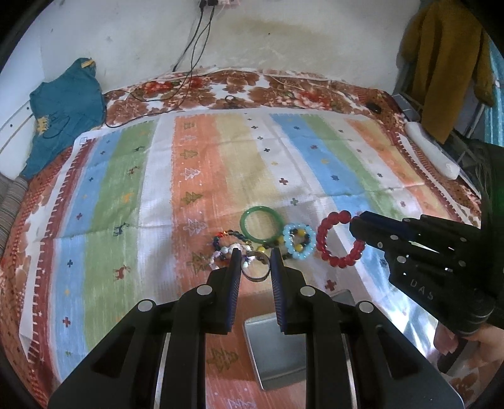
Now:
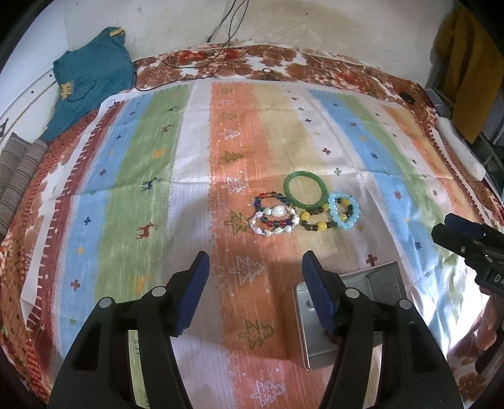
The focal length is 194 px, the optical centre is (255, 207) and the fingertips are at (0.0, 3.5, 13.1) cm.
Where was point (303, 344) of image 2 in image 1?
[255, 371]
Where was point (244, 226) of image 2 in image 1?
[204, 265]
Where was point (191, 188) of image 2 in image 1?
[156, 232]
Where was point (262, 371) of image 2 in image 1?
[231, 390]
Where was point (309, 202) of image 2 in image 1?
[266, 236]
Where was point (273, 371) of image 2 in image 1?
[242, 390]
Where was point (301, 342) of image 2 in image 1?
[254, 369]
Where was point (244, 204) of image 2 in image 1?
[204, 244]
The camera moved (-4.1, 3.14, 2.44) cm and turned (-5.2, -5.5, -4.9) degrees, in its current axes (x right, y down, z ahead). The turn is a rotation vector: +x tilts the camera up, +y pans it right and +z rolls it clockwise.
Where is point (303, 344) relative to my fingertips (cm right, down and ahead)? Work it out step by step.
In image 1: (255, 371)
Lens distortion: too large to triangulate
Depth: about 13.6 cm
Right of the camera: about 4.3 cm
Down from the camera: about 12.2 cm
Offset = (right, down, depth) - fingertips = (4.3, 12.2, 13.6) - (0.0, 3.5, 13.1) = (4.3, 8.7, 0.5) cm
Between the fingers? no
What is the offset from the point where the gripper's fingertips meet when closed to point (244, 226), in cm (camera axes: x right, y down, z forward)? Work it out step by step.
In image 1: (204, 265)
Lens distortion: too large to triangulate
Depth: about 27.0 cm
Right of the camera = (x - centre x) * depth / focal length = (244 - 255) * 27.0 / 194 = -1.5 cm
Down from the camera = (y - centre y) * depth / focal length = (226 - 207) * 27.0 / 194 = 2.6 cm
Offset = (right, down, depth) - fingertips = (-1.5, 2.6, 27.0) - (0.0, 3.5, 13.1) = (-1.5, -0.9, 13.9) cm
Between the fingers? no
